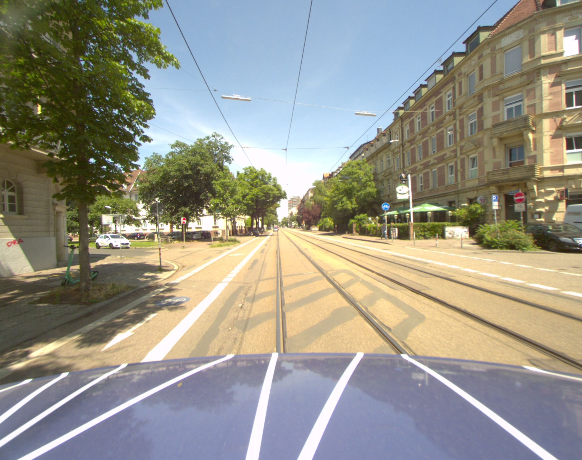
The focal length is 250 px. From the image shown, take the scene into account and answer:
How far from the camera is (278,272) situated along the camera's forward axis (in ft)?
29.8

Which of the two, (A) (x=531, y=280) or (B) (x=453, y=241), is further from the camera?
(B) (x=453, y=241)

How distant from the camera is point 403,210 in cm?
2920

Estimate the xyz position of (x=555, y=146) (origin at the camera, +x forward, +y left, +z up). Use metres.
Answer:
(18.27, -17.91, 5.67)

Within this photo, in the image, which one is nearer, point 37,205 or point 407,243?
point 37,205

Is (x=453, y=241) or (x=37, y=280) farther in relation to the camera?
(x=453, y=241)

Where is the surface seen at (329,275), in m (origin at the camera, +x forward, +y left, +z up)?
(8.56, -1.25, -1.52)

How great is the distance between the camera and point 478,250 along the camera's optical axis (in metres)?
14.8

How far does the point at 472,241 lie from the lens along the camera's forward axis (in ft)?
65.1

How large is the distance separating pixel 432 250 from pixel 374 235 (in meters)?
13.6

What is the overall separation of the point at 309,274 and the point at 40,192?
35.7ft

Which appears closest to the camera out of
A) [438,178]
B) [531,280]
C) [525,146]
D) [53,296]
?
[53,296]

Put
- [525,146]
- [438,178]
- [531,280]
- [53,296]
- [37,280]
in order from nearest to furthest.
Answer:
[53,296] → [531,280] → [37,280] → [525,146] → [438,178]

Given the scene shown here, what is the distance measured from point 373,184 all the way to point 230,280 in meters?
33.0

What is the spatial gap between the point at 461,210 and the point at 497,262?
15.2 meters

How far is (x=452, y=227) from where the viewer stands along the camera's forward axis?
70.2ft

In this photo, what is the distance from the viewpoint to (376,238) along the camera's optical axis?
26.0 m

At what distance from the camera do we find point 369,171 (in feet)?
126

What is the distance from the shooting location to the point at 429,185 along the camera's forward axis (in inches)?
1144

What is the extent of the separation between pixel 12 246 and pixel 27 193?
6.66 ft

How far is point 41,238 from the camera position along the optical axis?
9264 millimetres

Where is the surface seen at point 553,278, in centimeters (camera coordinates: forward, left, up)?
(780, -756, -140)

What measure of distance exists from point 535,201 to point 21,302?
27395mm
